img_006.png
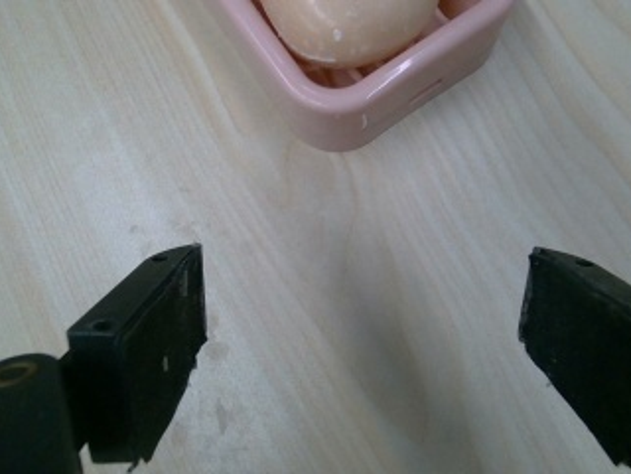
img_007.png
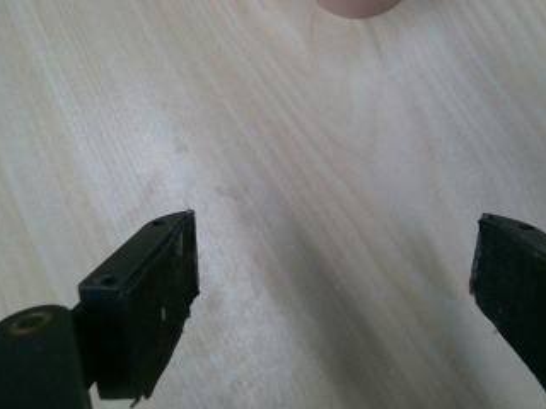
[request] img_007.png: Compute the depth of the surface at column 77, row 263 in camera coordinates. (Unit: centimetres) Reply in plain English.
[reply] The camera depth at the surface at column 77, row 263 is 14.9 centimetres.
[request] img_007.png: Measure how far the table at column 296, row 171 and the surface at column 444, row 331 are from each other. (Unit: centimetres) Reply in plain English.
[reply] The distance from the table at column 296, row 171 to the surface at column 444, row 331 is 7.4 centimetres.
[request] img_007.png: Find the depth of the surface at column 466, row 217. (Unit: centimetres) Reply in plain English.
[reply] The surface at column 466, row 217 has a depth from the camera of 12.1 centimetres.
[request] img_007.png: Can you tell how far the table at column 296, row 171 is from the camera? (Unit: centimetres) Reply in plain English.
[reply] Along the camera's viewing axis, the table at column 296, row 171 is 13.4 centimetres out.
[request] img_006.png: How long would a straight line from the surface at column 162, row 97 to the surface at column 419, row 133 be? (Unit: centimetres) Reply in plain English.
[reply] The surface at column 162, row 97 and the surface at column 419, row 133 sit about 9.9 centimetres from each other.
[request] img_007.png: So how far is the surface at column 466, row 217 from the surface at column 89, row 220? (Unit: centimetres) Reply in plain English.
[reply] The distance separating the surface at column 466, row 217 and the surface at column 89, row 220 is roughly 14.0 centimetres.
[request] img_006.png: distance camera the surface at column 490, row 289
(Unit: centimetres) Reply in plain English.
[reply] Along the camera's viewing axis, the surface at column 490, row 289 is 15.0 centimetres out.
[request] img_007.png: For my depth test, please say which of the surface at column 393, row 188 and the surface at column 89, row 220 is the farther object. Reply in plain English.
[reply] When the surface at column 393, row 188 and the surface at column 89, row 220 are compared by camera distance, the farther is the surface at column 89, row 220.
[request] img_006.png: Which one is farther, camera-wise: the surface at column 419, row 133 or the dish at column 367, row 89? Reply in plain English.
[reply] Depth comparison of the surface at column 419, row 133 and the dish at column 367, row 89: the farther is the surface at column 419, row 133.
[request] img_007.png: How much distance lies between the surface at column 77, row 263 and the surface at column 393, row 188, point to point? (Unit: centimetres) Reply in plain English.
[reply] The real-world distance between the surface at column 77, row 263 and the surface at column 393, row 188 is approximately 12.3 centimetres.
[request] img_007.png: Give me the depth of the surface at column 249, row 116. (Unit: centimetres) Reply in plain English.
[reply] The estimated depth of the surface at column 249, row 116 from the camera is 13.9 centimetres.
